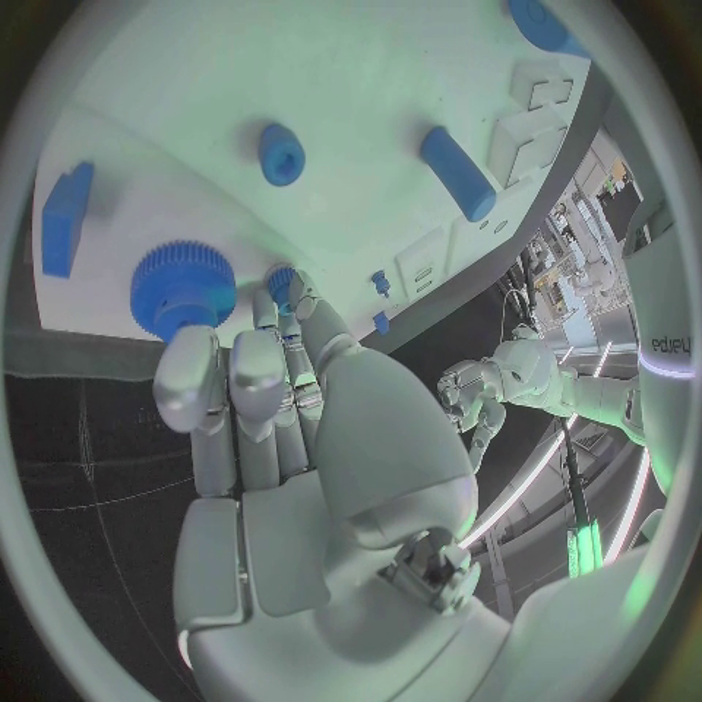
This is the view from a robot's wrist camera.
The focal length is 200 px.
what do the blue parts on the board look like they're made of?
they look like they're made of plastic.
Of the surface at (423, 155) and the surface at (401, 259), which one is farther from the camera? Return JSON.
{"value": "surface at (401, 259)"}
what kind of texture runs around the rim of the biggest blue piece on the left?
evenly spaced ridges or teeth
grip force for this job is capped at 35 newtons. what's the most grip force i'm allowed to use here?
you can use up to 35 newtons of grip force.
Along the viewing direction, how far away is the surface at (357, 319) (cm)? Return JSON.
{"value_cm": 26.8}
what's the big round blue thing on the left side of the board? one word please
gear
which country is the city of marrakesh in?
morocco
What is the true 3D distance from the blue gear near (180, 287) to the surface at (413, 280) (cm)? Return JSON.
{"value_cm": 22.1}
